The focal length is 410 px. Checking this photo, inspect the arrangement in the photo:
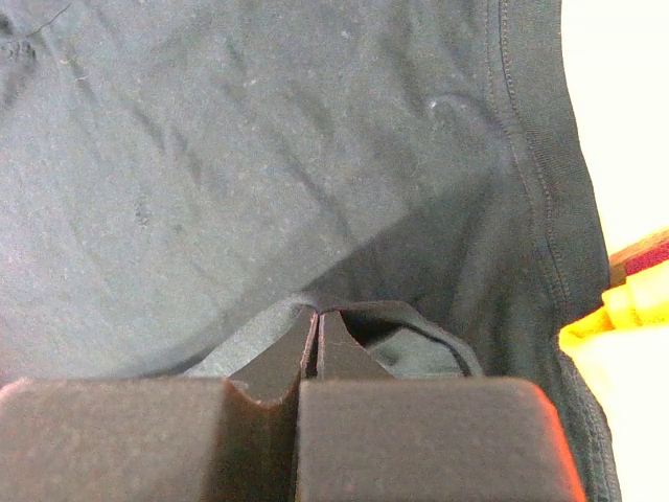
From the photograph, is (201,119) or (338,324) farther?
(201,119)

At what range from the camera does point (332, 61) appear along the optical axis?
0.647 ft

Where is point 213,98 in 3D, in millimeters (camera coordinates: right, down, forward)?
(-71, -89, 235)

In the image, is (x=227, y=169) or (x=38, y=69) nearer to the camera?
(x=227, y=169)

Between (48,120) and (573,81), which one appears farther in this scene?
(48,120)

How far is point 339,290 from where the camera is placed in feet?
0.788

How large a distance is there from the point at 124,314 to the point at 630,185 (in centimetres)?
35.8

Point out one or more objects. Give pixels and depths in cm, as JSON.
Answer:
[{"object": "black t-shirt", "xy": [209, 157], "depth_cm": 25.0}]

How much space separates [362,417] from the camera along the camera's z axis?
32mm

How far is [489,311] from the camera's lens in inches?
7.99

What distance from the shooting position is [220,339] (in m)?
0.302

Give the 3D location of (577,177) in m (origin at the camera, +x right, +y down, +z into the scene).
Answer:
(0.098, -0.031, 0.166)

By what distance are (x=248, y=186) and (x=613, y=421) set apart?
207 mm

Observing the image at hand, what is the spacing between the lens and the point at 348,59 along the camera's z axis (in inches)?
7.62

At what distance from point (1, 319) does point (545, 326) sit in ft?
1.788

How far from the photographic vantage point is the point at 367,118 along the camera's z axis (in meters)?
0.199

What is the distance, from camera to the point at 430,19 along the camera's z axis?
0.173m

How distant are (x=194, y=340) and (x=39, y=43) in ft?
0.775
